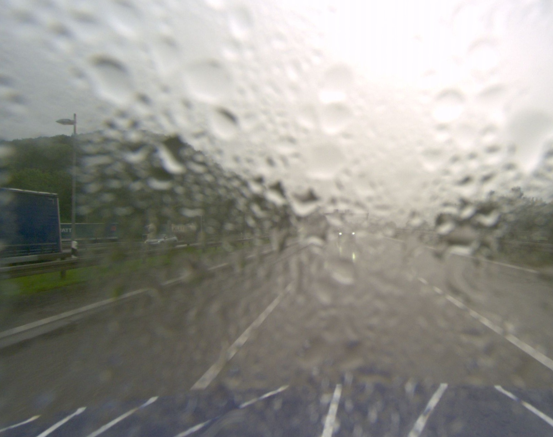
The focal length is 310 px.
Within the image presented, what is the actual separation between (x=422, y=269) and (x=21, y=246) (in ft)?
59.7

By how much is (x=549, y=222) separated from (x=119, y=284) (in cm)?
8504

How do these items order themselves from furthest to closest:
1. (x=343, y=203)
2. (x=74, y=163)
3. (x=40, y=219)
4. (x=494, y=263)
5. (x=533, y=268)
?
(x=40, y=219) > (x=74, y=163) > (x=494, y=263) > (x=533, y=268) > (x=343, y=203)

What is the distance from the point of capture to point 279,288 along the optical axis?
8.57m

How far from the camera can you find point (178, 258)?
18.4 m

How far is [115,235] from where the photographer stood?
2525 inches

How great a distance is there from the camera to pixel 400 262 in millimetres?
12308

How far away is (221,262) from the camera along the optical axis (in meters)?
16.9

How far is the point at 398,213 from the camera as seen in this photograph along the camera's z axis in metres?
2.65

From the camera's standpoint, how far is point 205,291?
8.83 m

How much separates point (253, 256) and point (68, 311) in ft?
39.4

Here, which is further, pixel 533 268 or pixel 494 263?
pixel 494 263

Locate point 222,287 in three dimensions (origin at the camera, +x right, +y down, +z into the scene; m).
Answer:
(-1.42, 2.01, 9.43)

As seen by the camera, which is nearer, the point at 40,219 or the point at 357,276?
the point at 357,276

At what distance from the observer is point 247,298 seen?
25.5ft

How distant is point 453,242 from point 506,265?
34.2ft

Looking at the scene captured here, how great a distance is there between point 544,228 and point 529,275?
3012 inches

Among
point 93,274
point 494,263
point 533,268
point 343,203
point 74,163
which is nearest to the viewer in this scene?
point 343,203

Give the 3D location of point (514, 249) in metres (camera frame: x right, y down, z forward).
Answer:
(9.80, 1.26, 10.90)

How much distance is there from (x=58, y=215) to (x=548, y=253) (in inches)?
906

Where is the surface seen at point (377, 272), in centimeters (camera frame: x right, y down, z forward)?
(325, 170, 920)

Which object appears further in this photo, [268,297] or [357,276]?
[357,276]

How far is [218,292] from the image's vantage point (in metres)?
8.77
